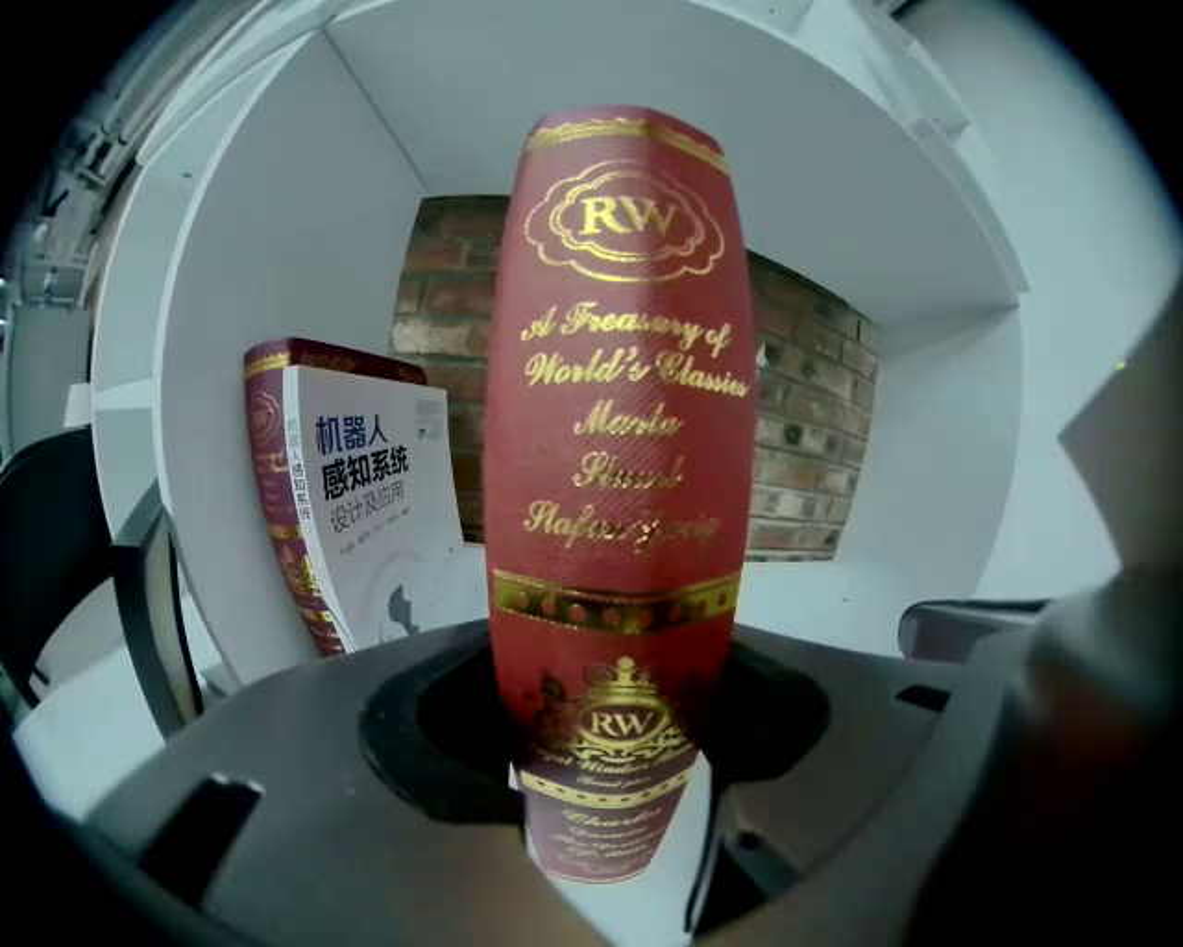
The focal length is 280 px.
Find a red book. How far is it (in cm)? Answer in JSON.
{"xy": [627, 465], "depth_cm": 5.0}
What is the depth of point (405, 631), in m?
0.184
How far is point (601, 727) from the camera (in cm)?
5.2
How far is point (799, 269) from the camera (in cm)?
28.0
